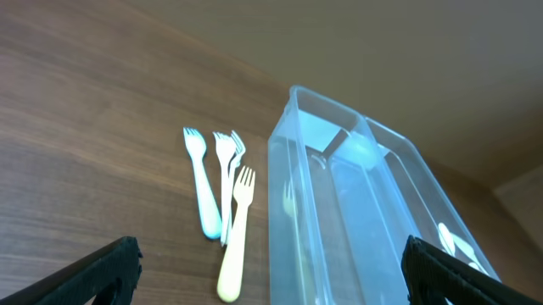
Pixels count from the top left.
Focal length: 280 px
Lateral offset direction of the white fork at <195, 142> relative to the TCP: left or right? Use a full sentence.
With the gripper as reference, the white fork at <195, 142> sits to the left.
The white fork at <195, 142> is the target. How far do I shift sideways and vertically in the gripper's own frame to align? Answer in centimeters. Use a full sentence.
The in-plane displacement from the gripper axis to the white fork at <195, 142> amounts to 9.4 centimeters left and 6.6 centimeters down.
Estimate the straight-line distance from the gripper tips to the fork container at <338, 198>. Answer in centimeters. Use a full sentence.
The Euclidean distance from the gripper fingertips to the fork container at <338, 198> is 35.6 centimeters.
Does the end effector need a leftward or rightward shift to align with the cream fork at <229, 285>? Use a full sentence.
Relative to my fingers, the cream fork at <229, 285> is on my left.
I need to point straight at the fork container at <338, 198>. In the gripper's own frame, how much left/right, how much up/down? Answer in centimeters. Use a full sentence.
Aligning the claw with the fork container at <338, 198> in the tool frame takes 10.4 centimeters right and 18.3 centimeters down.
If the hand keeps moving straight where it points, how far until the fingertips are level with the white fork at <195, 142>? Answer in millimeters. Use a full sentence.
The axial distance from the jaws to the white fork at <195, 142> is 240 millimeters.
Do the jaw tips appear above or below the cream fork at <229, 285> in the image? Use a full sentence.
The jaw tips appear above the cream fork at <229, 285> in the image.
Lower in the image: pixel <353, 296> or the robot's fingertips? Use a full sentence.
Pixel <353, 296> is lower in the image.
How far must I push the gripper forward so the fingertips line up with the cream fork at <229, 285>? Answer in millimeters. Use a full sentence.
Counting only the direction the gripper points, the cream fork at <229, 285> is ahead of the jaw tips by 99 millimeters.
